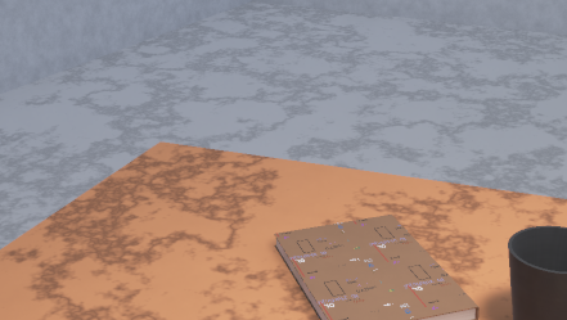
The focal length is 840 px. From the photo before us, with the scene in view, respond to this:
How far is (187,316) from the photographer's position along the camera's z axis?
77.7 centimetres

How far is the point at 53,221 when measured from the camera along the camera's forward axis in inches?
38.10

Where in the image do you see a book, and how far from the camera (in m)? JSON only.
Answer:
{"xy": [372, 280], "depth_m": 0.798}

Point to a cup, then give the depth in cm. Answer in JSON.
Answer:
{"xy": [550, 294], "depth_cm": 67.5}

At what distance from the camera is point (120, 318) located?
2.554 ft

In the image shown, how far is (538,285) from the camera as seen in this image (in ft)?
2.223

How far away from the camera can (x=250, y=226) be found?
37.06 inches

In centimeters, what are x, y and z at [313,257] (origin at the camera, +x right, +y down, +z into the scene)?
(3.0, 9.8, 84.2)

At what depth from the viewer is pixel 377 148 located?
9.118 ft

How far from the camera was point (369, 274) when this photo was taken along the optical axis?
80.9 cm

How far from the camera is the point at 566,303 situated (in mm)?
677
